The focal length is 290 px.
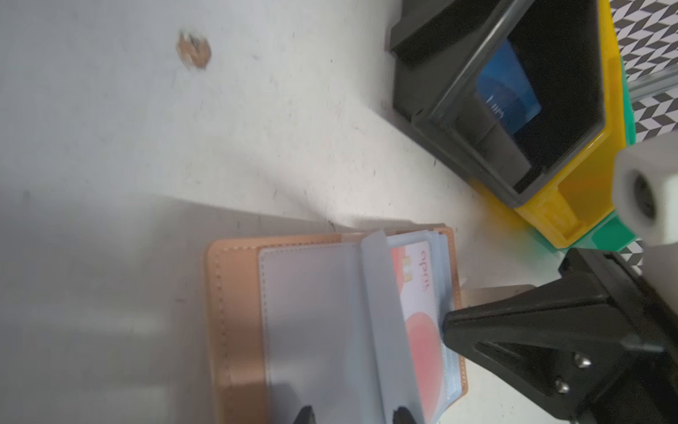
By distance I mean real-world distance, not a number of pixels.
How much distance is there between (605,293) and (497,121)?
0.097 m

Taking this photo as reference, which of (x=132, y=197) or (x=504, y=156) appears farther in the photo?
(x=504, y=156)

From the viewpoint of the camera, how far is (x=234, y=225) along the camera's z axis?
103mm

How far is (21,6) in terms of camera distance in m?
0.078

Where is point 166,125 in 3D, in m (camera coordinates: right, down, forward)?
(-0.053, -0.024, 0.094)

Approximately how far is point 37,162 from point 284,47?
91mm

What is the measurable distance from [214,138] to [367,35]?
0.350 ft

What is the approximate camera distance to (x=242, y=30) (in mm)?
118

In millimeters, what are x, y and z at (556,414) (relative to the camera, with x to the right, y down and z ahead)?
(119, 104, 149)

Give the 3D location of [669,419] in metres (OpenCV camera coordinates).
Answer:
(0.139, 0.081, 0.113)

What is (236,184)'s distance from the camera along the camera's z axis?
0.346ft

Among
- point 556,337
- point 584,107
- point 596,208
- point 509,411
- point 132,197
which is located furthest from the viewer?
point 596,208

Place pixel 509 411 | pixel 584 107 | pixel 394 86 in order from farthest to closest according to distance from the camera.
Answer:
1. pixel 509 411
2. pixel 584 107
3. pixel 394 86

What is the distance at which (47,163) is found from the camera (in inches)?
2.94

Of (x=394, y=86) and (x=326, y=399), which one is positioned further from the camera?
(x=394, y=86)

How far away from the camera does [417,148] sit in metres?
0.187

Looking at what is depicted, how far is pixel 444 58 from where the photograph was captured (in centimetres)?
14.4

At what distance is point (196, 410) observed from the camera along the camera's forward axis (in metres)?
0.086

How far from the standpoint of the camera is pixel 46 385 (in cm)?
6.7

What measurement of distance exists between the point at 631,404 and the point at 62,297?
22.1 centimetres

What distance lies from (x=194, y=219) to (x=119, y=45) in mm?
50

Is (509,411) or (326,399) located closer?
(326,399)

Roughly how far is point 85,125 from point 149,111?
1.7cm
